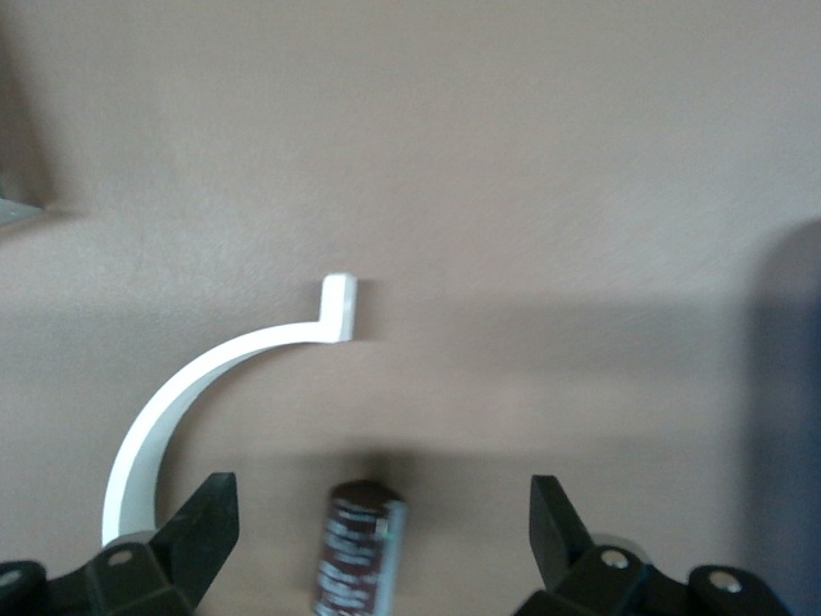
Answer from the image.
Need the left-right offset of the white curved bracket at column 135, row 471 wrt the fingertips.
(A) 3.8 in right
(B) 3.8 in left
B

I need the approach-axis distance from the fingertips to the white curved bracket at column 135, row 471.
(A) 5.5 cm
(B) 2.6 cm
B

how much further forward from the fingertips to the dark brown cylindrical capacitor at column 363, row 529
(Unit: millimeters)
16 mm

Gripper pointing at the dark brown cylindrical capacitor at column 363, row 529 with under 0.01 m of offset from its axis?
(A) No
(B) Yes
A

